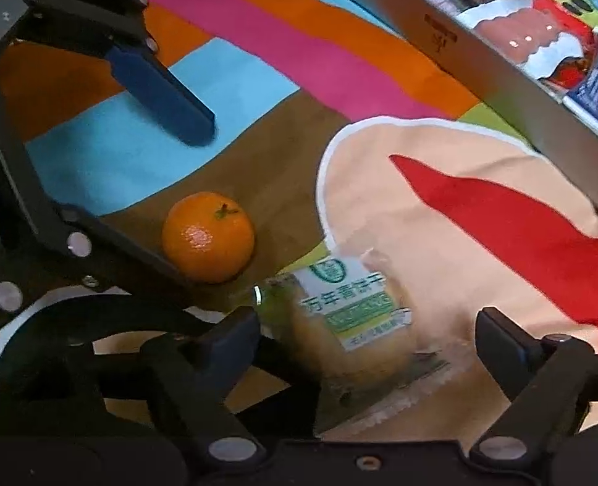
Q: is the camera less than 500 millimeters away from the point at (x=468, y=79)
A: Yes
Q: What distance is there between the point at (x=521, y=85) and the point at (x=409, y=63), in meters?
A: 0.06
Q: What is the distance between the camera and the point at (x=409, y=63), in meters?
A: 0.23
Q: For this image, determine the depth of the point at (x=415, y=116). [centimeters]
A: 21
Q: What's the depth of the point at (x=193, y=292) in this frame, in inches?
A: 7
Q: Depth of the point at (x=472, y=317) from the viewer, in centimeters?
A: 17
